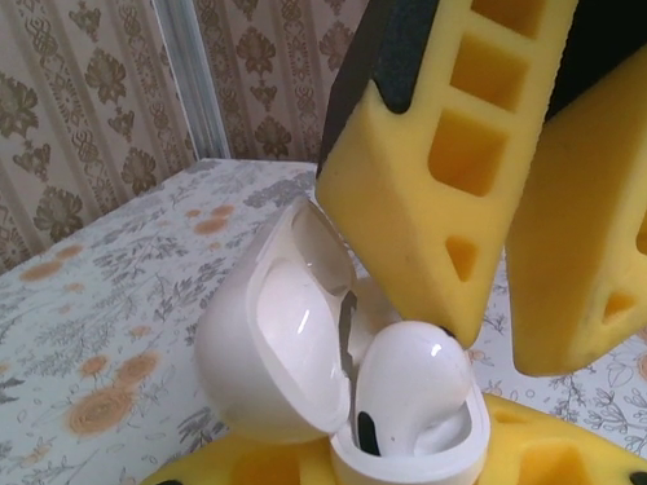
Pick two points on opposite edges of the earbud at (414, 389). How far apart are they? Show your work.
Actual size ≈ 1.4 cm
Endpoints: (356, 383), (466, 396)
Apparent size = √((466 - 356)² + (396 - 383)²) = 111 px
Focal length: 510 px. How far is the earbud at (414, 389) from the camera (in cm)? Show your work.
Distance from the camera = focal length · actual size / apparent size = 510 · 1.4 / 111 = 6.4 cm
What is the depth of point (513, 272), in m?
0.10
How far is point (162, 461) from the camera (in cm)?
31.5
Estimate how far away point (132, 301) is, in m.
0.48
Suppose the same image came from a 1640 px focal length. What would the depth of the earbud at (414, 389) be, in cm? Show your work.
Distance from the camera = focal length · actual size / apparent size = 1640 · 1.4 / 111 = 20.7 cm
